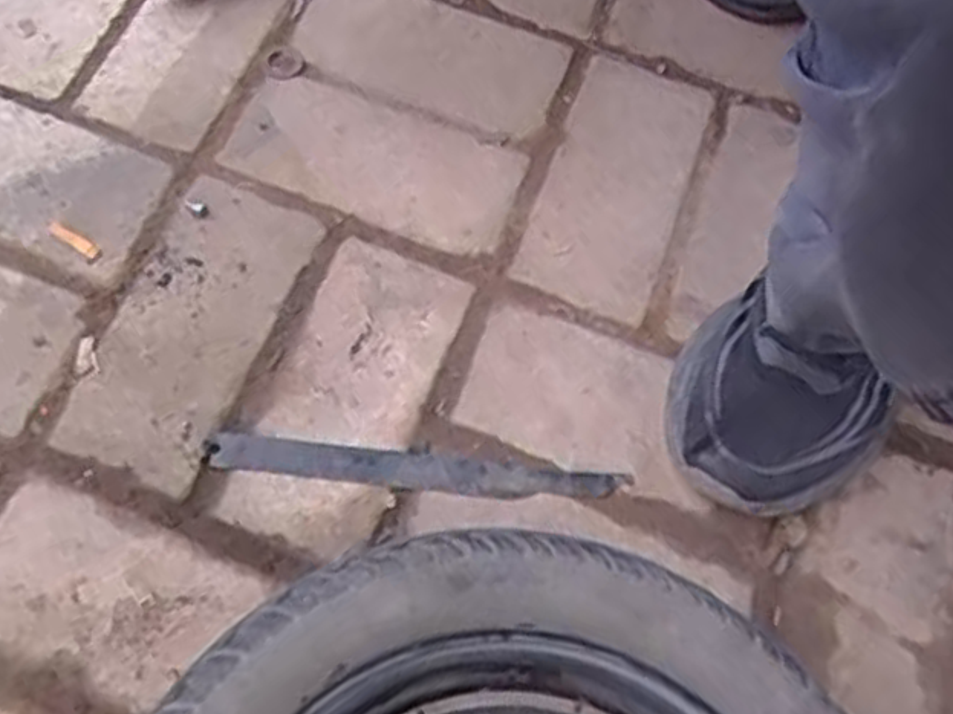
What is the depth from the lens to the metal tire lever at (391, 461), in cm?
56.0
